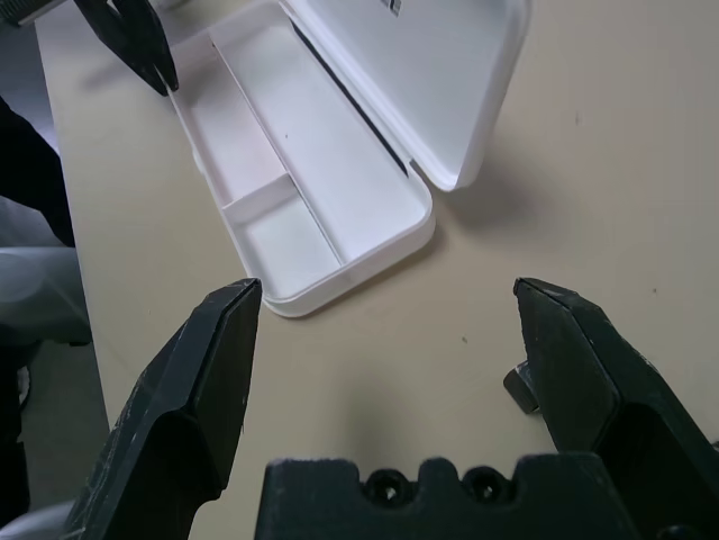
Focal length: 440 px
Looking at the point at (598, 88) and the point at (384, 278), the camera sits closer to the point at (384, 278).
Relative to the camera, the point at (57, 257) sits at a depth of 420 mm.
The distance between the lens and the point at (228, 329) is 95 mm.
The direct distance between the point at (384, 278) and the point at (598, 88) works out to 153 mm.
